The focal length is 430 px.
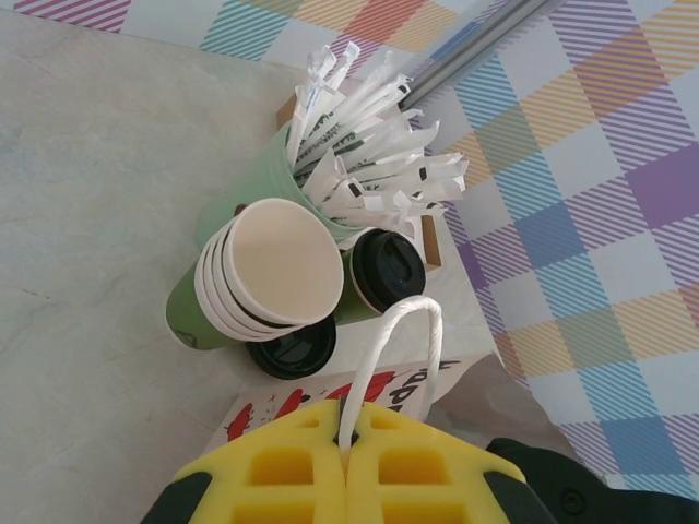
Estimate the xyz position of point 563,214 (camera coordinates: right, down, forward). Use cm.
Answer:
(34.9, -7.8, 67.7)

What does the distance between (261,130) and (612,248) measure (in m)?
0.535

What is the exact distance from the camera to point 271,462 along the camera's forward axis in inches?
2.78

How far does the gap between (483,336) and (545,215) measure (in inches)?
8.75

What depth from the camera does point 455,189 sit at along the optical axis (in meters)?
0.295

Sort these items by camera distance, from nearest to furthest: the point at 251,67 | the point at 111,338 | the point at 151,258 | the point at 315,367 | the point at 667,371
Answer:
the point at 111,338
the point at 151,258
the point at 315,367
the point at 251,67
the point at 667,371

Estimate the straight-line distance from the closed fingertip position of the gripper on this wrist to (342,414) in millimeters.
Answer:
16

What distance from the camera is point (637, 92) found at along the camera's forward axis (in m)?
0.588

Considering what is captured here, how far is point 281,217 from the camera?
0.297 meters

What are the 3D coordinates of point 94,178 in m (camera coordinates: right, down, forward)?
(-0.218, -0.075, 0.373)

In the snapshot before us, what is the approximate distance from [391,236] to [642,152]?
435 millimetres

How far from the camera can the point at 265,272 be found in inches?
10.78

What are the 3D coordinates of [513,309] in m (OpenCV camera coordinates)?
(0.302, 0.082, 0.757)

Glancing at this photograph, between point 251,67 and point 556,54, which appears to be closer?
point 251,67

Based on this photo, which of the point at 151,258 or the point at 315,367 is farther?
the point at 315,367

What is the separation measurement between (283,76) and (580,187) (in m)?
0.473

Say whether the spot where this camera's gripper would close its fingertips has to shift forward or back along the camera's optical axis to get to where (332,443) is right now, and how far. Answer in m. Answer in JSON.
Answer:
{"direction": "back", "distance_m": 0.022}

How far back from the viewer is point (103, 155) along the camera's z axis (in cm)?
38.5

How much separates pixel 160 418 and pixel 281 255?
6.96 inches

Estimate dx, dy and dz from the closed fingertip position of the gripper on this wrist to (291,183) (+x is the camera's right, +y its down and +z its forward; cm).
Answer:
(-3.8, -9.3, 21.7)

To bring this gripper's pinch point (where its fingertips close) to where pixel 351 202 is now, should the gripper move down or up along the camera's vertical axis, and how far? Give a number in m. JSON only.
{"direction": "up", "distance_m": 0.076}

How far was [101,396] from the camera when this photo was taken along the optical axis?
322 mm

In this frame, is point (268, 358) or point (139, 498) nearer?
point (139, 498)

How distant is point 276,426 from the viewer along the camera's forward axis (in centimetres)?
7.7

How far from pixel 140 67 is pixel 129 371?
310 mm

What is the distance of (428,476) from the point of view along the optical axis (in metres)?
0.071

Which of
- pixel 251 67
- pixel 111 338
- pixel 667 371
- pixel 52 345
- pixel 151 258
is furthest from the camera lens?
pixel 667 371
